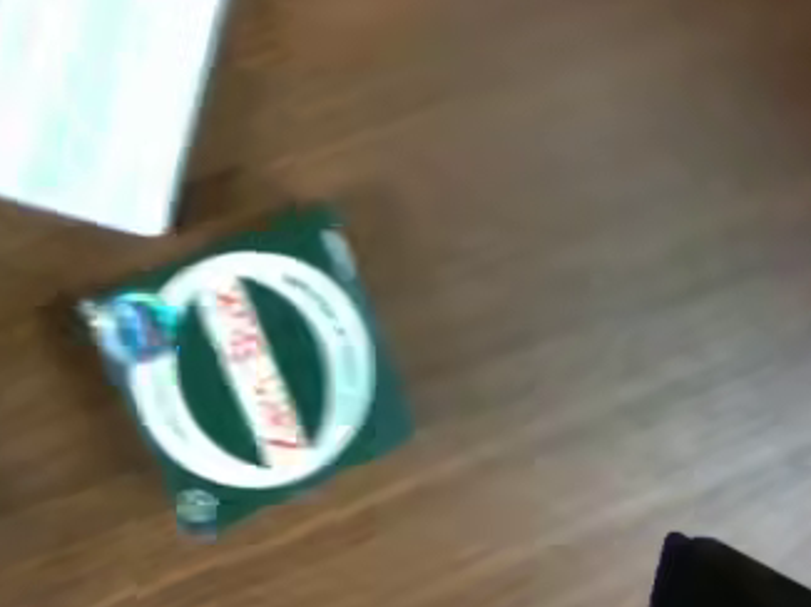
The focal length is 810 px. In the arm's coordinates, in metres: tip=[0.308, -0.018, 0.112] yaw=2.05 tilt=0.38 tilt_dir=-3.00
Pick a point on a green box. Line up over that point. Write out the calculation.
Green box: pixel (237, 334)
Where the gripper would land: (235, 390)
Offset right in the image ≈ 0.001 m
Offset up in the image ≈ 0.013 m
Image right, in the arm's axes = (cos(yaw), sin(yaw)) = (cos(2.05), sin(2.05)) = (-0.461, 0.887)
Image up, in the arm's axes = (-sin(yaw), cos(yaw)) = (-0.887, -0.461)
Move = offset right * image right + offset up * image up = 0.001 * (-0.461, 0.887) + 0.013 * (-0.887, -0.461) = (-0.012, -0.005) m
New position = tip + move = (0.308, -0.018) + (-0.012, -0.005) = (0.296, -0.023) m
Distance to move = sqrt((-0.012)^2 + (-0.005)^2) = 0.013 m
Already lined up (within 0.02 m)? 0.013 < 0.02, so yes
